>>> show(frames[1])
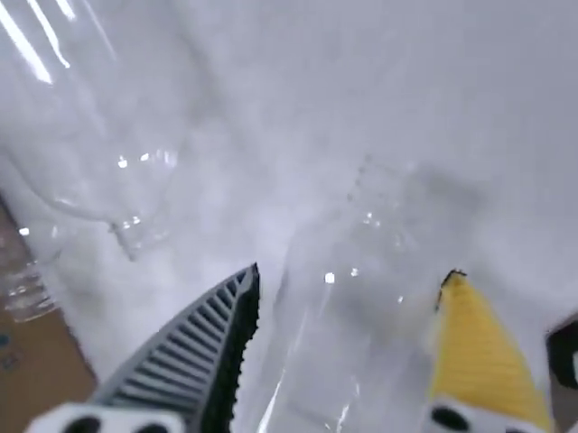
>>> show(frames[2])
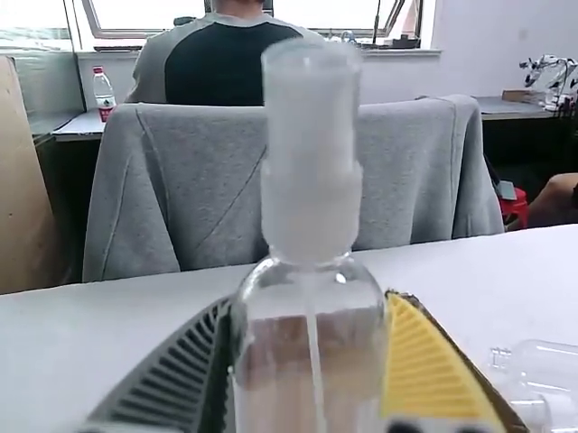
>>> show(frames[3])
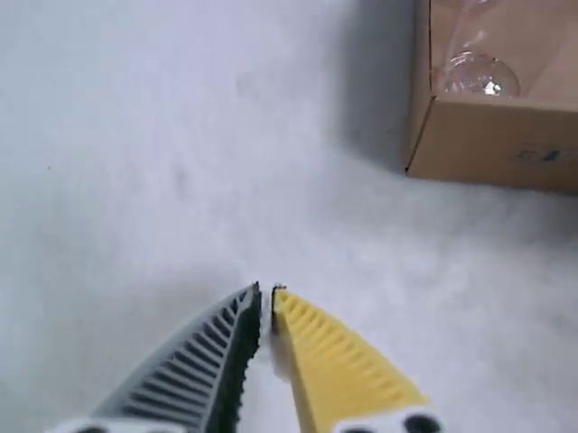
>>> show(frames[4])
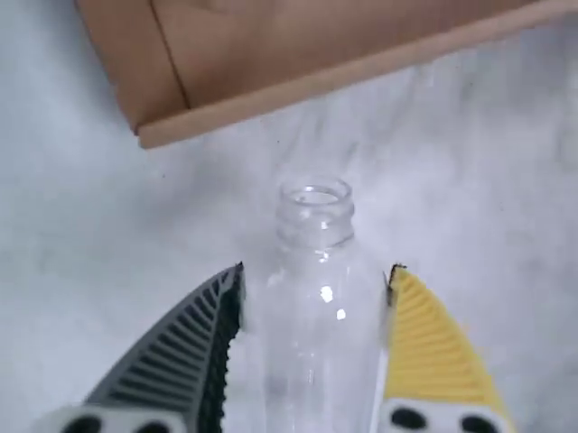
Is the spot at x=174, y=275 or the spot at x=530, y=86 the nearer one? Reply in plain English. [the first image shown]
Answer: That would be the spot at x=530, y=86.
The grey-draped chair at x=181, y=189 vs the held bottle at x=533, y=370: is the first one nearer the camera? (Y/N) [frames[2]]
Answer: N
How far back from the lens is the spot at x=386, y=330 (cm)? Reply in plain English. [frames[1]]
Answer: About 13.8 cm from the camera.
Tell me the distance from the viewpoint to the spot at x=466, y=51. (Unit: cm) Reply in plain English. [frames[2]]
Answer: About 226.9 cm.
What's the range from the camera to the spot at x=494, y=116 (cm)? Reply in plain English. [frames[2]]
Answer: 190.3 cm or so.
